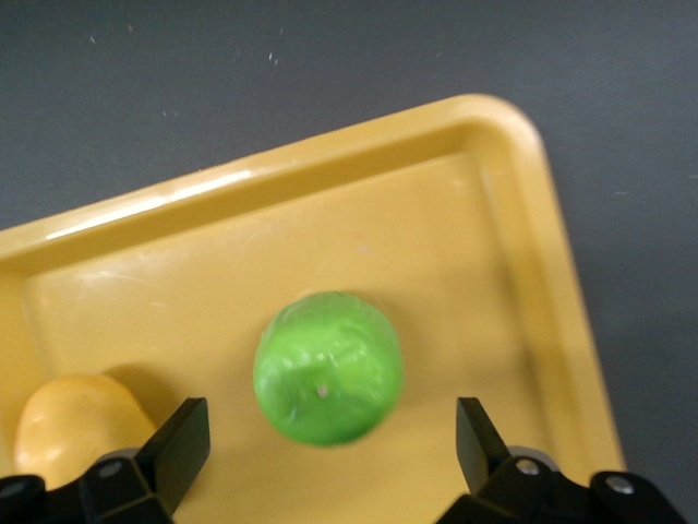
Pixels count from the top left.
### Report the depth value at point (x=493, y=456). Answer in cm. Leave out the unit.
11.3

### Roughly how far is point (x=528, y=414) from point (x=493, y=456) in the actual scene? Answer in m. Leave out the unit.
0.154

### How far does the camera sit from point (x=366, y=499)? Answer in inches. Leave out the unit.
10.0

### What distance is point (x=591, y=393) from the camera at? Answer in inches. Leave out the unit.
8.7

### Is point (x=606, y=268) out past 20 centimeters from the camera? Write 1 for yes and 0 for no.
1

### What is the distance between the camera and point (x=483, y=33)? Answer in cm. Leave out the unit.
23.8

